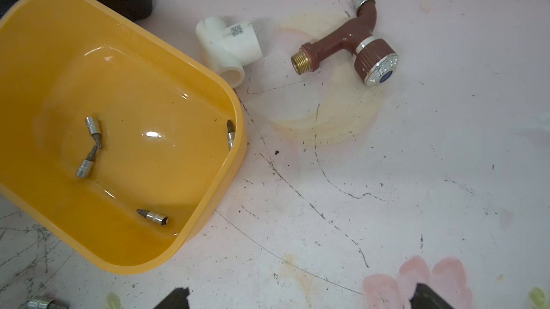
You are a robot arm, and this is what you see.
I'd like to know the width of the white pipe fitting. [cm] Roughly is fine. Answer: 6 cm
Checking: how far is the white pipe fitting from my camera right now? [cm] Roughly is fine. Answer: 23 cm
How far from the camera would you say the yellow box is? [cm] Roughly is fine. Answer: 26 cm
